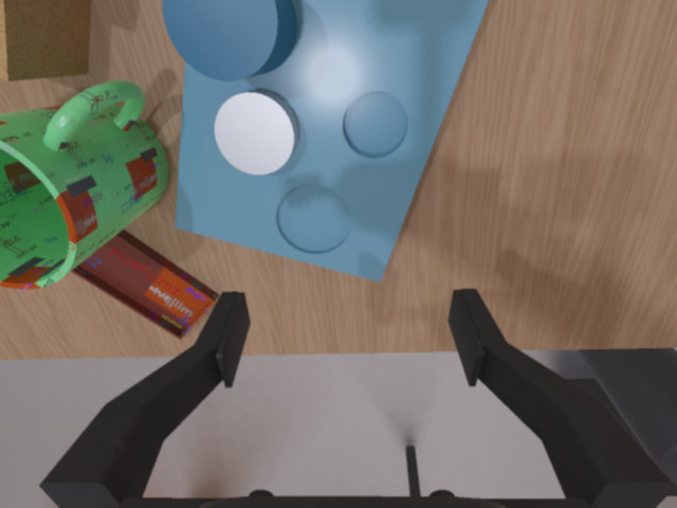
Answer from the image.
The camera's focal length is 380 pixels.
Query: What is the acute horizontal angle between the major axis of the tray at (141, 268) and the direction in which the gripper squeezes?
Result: 42°
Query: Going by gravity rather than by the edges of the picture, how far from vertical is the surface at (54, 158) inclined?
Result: 1°
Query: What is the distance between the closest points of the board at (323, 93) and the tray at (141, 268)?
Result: 4.1 centimetres
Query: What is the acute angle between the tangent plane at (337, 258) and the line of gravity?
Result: 90°
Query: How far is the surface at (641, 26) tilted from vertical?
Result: 90°
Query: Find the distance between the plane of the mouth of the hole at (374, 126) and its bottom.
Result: 1.1 centimetres
